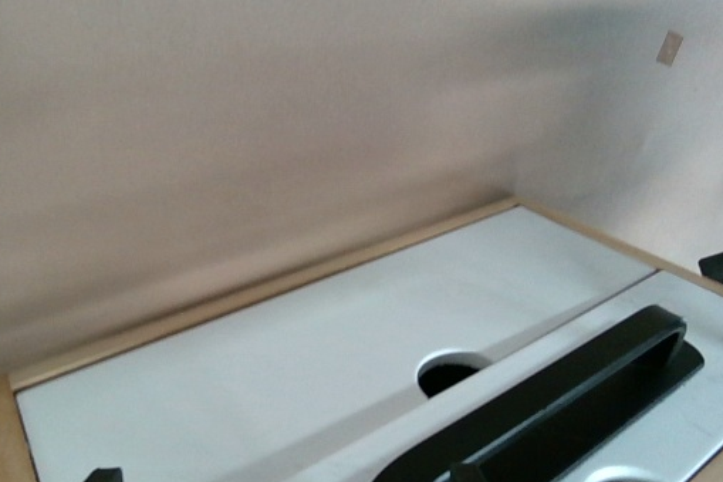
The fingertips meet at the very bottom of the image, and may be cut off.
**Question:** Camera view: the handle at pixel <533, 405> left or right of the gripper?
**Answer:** right

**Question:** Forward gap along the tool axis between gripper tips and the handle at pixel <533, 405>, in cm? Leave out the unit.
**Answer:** 2.6

